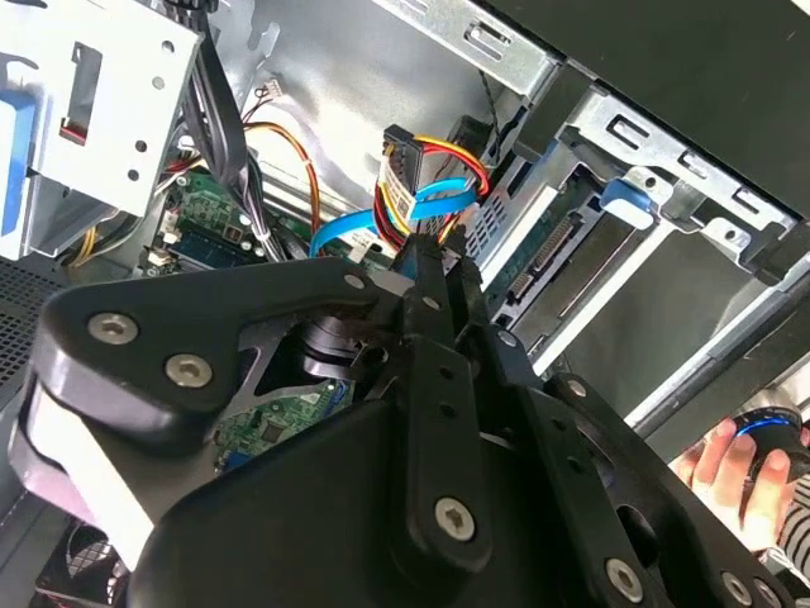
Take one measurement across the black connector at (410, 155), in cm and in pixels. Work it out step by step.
Physical size ≈ 1.2 cm
Edge pixels: (392, 164), (420, 151)
Apparent size = √((420 - 392)² + (164 - 151)²) = 31 px
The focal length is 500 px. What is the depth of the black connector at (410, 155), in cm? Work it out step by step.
Depth = focal length · physical size / apparent size = 500 · 1.2 / 31 = 19.4 cm
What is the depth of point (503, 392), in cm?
10.7
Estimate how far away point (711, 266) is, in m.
0.215
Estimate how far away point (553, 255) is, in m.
0.177
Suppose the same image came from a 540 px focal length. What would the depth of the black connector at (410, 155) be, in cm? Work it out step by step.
Depth = focal length · physical size / apparent size = 540 · 1.2 / 31 = 20.9 cm
